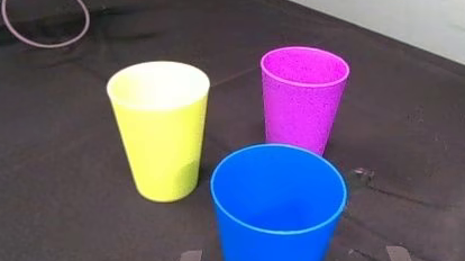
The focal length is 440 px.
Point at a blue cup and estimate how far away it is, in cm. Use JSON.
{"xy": [280, 196], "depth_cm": 24.8}
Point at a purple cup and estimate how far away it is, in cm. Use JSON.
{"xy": [290, 117], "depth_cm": 30.9}
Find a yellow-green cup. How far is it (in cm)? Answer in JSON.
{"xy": [157, 97], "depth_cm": 31.1}
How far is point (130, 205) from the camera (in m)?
0.30
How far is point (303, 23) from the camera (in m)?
0.62
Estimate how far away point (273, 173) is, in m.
0.24
